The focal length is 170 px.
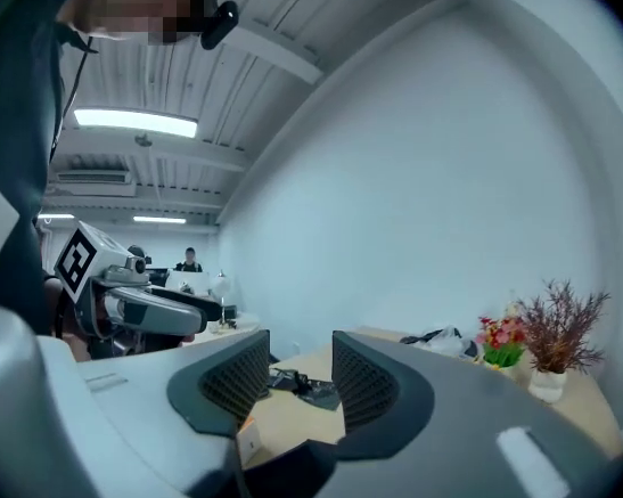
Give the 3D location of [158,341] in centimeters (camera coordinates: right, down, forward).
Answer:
(-12.6, 7.7, 10.3)

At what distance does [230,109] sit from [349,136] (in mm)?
1386

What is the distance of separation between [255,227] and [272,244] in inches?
19.56

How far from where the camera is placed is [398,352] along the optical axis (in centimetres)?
6.6

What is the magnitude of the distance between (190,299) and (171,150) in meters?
2.322

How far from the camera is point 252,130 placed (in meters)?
1.761

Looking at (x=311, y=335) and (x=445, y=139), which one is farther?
(x=311, y=335)

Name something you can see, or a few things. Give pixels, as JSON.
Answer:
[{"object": "dark box", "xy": [283, 479]}]

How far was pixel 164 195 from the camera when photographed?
2.587 meters

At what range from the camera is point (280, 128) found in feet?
4.835

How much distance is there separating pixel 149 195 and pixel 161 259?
5.345 ft

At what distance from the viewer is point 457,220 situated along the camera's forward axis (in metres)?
0.622

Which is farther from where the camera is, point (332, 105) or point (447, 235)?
point (332, 105)

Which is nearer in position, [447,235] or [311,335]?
[447,235]

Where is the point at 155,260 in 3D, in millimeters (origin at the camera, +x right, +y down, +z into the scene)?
(-3725, 272, 3227)

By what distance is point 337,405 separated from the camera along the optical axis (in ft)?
1.189

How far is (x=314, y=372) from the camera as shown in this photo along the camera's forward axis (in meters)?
0.536

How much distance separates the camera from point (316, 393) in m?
0.415
